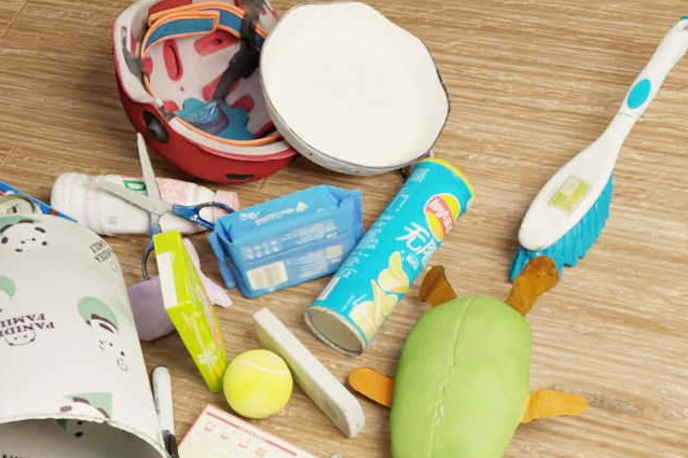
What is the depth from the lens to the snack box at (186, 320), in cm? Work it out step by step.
Opposite edges: (157, 234), (222, 388)
Actual size across the view ~ 15.8 cm
Apparent size = sqrt((222 - 157)**2 + (388 - 234)**2) = 167 px
Focal length ~ 990 px
Distance = focal length * actual size / apparent size = 990 * 15.8 / 167 = 93.7 cm
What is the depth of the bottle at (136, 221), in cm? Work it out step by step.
Opposite edges: (50, 198), (238, 208)
Actual size across the view ~ 20.3 cm
Apparent size = sqrt((238 - 50)**2 + (208 - 198)**2) = 188 px
Distance = focal length * actual size / apparent size = 990 * 20.3 / 188 = 106.9 cm
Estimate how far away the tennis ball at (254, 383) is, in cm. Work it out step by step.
Opposite edges: (222, 383), (293, 383)
Actual size across the view ~ 6.7 cm
Apparent size = 293 - 222 = 71 px
Distance = focal length * actual size / apparent size = 990 * 6.7 / 71 = 93.4 cm
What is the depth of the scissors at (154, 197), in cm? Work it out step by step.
Opposite edges: (136, 136), (214, 229)
Actual size across the view ~ 12.7 cm
Apparent size = sqrt((214 - 136)**2 + (229 - 136)**2) = 121 px
Distance = focal length * actual size / apparent size = 990 * 12.7 / 121 = 103.9 cm
